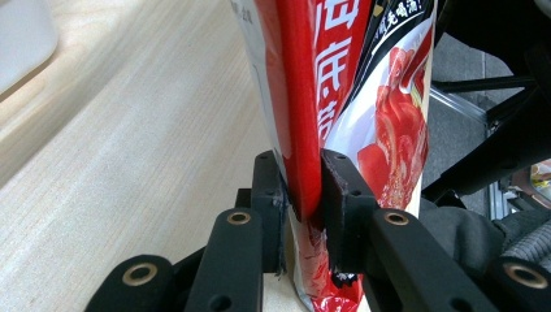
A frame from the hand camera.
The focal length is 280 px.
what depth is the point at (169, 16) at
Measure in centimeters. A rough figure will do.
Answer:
19cm.
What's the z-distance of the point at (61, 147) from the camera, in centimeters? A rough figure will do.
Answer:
About 14cm from the camera.
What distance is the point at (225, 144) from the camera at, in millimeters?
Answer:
Around 166mm.
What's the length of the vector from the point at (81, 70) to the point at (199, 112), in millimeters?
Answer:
~69mm
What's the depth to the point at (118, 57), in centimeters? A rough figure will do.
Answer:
17cm, roughly.
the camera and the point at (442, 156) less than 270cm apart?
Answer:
yes
